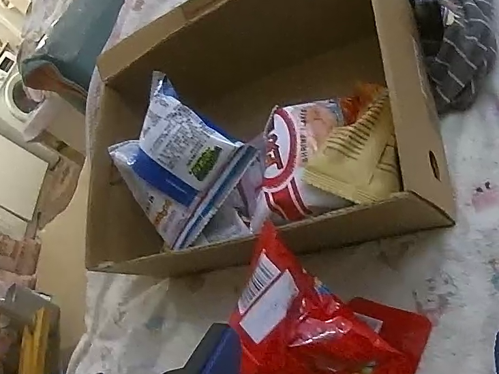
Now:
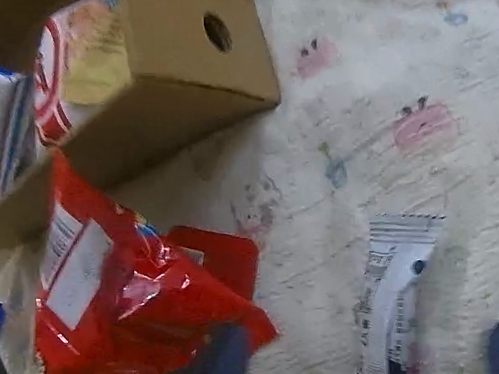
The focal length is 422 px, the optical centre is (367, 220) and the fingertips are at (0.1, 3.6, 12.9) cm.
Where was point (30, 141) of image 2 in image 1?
[230, 197]
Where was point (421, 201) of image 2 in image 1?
out of view
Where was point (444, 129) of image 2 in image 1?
out of view
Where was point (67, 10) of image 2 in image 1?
[298, 106]
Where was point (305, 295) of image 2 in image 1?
[463, 360]
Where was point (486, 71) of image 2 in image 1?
out of view
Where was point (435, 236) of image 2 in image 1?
out of view
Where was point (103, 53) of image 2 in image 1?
[341, 155]
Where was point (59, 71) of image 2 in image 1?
[296, 156]
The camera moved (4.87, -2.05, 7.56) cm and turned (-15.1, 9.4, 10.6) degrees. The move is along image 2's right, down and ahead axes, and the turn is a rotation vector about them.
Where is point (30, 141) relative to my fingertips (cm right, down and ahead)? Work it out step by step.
Match in image 1: (230, 197)
Lens distortion: too large to triangulate
Depth by eye ≈ 19.2 cm
Right of the camera ≈ -20.5 cm
Down from the camera ≈ -4.8 cm
From the fingertips = (right, down, depth) − fingertips = (-20.5, -4.8, 19.2) − (0.1, 3.6, 12.9) = (-20.6, -8.4, 6.3) cm
Between the fingers? no
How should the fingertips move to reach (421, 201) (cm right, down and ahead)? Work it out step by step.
Match in image 1: out of view, so can't triangulate
Depth by eye ≈ 14.5 cm
Right of the camera = (x − centre x) × depth ÷ focal length = (421 − 367) × 14.5 ÷ 422 = 1.9 cm
Down from the camera = (y − centre y) × depth ÷ focal length = (201 − 220) × 14.5 ÷ 422 = -0.7 cm
From the fingertips = (right, down, depth) − fingertips = (1.9, -0.7, 14.5) − (0.1, 3.6, 12.9) = (1.8, -4.3, 1.6) cm
Between the fingers? no
